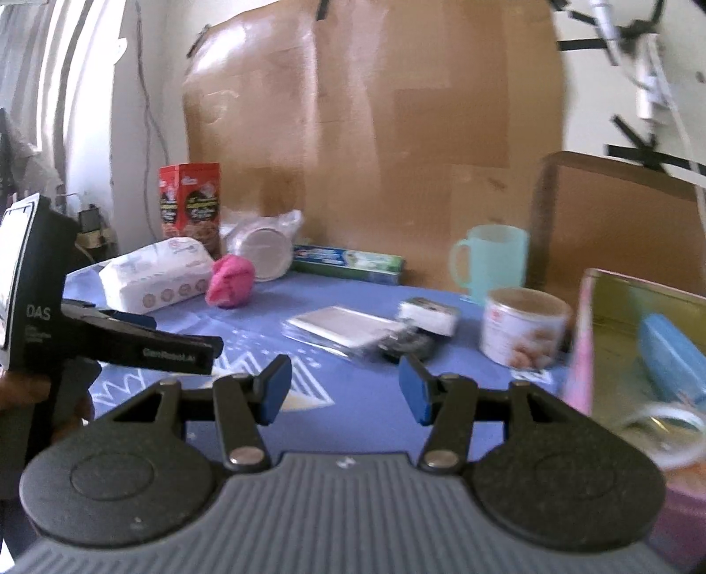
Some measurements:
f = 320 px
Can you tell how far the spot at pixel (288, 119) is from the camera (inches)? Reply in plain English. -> Relative to the camera, the spot at pixel (288, 119) sits at a depth of 21.9 inches.
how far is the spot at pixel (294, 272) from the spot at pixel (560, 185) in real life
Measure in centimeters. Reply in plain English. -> The spot at pixel (294, 272) lies at a distance from the spot at pixel (560, 185) of about 43.7 centimeters.
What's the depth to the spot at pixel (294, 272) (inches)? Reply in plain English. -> From the viewpoint of this photo, the spot at pixel (294, 272) is 21.0 inches away.
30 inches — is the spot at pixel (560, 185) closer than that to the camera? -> Yep.
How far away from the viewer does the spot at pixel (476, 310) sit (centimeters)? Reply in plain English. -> The spot at pixel (476, 310) has a depth from the camera of 39.4 centimeters.
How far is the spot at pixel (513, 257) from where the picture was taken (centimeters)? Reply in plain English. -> The estimated depth of the spot at pixel (513, 257) from the camera is 37.9 centimeters.
